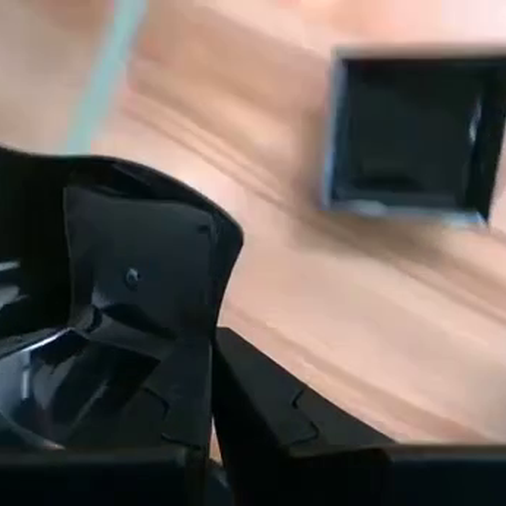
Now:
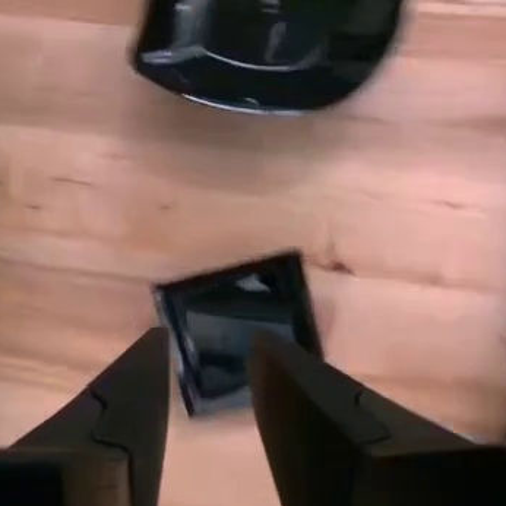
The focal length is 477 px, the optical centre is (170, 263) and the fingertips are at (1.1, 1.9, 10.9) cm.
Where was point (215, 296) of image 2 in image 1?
[400, 91]
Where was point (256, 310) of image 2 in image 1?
[438, 119]
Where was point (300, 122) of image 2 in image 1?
out of view
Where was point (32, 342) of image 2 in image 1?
[195, 100]
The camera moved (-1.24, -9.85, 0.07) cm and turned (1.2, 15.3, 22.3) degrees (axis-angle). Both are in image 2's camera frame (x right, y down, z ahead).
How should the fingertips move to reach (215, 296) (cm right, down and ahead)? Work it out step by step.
Same point in image 1: (400, 91)
Lens distortion: small
Without the rotation = (400, 91) rotated by (-1.2, -15.3, -22.3) degrees = (188, 68)
Shift in y = 68 - 296 = -228 px
Pixels from centre = 68 - 263 = -195 px
Depth = (focal length · move down - pixels from centre · move ahead) / shift = (477 · (-9.85) - (-195) · 0.07) / (-228) = (-4698.45 - (-13.65)) / (-228) = -4684.8 / (-228) = 20.5 cm
Right of the camera = (x - centre x) · depth / focal length = (215 - 170) · 20.5 / 477 = 1.9 cm
Down from the camera = (y - centre y) · depth / focal length = (296 - 263) · 20.5 / 477 = 1.4 cm
From the fingertips = (right, down, depth) - fingertips = (1.9, 1.4, 20.5) - (1.1, 1.9, 10.9) = (0.8, -0.5, 9.6) cm
If I closed now, would that point be between the fingertips? no
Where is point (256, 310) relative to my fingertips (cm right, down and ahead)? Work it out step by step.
Same point in image 1: (438, 119)
Lens distortion: small
Without the rotation = (438, 119) rotated by (-1.2, -15.3, -22.3) degrees = (228, 82)
Shift in y = 82 - 310 = -228 px
Pixels from centre = 82 - 263 = -181 px
Depth = (focal length · move down - pixels from centre · move ahead) / shift = (477 · (-9.85) - (-181) · 0.07) / (-228) = (-4698.45 - (-12.67)) / (-228) = -4685.78 / (-228) = 20.6 cm
Right of the camera = (x - centre x) · depth / focal length = (256 - 170) · 20.6 / 477 = 3.7 cm
Down from the camera = (y - centre y) · depth / focal length = (310 - 263) · 20.6 / 477 = 2.0 cm
From the fingertips = (right, down, depth) - fingertips = (3.7, 2.0, 20.6) - (1.1, 1.9, 10.9) = (2.6, 0.1, 9.7) cm
If I closed now, would that point be between the fingertips? no
